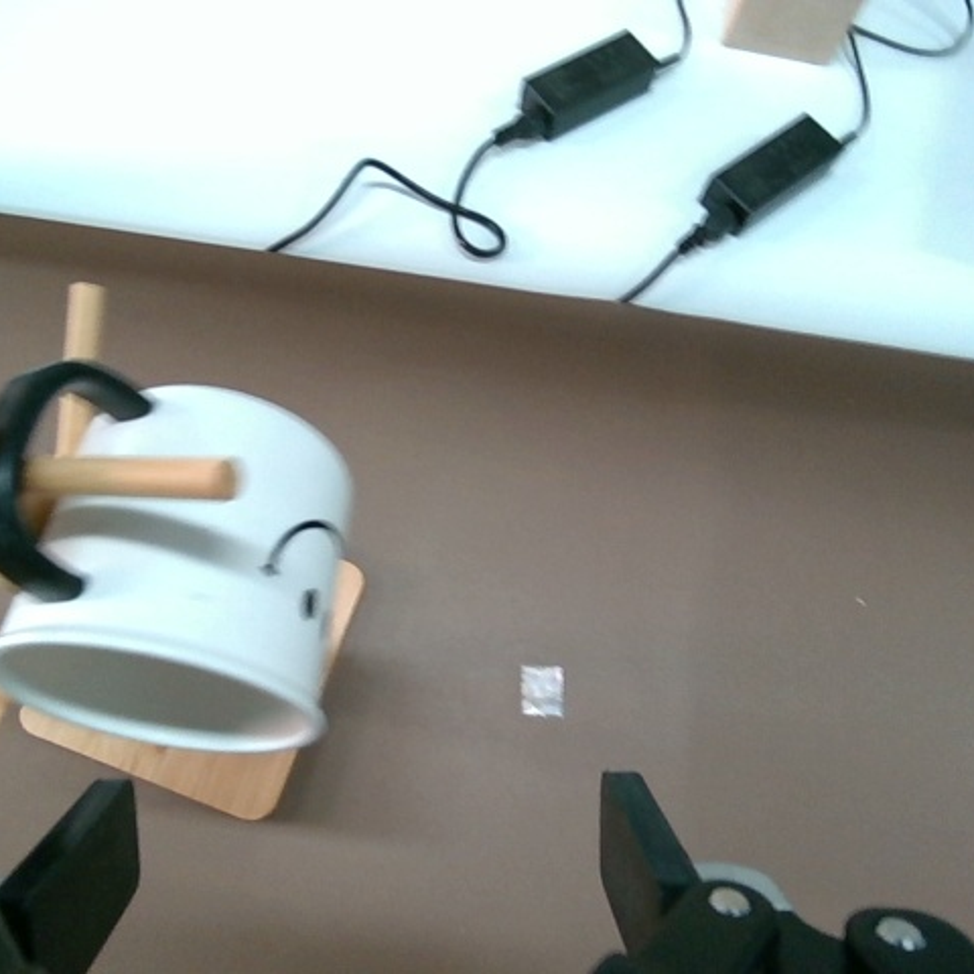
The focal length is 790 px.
Question: how much left or right till im lined up with the cup
Use centimetres.
Answer: Around 5.3 cm left.

Question: Should you shift left or right to be lined up with the small pale scrap?
Answer: I'd say right.

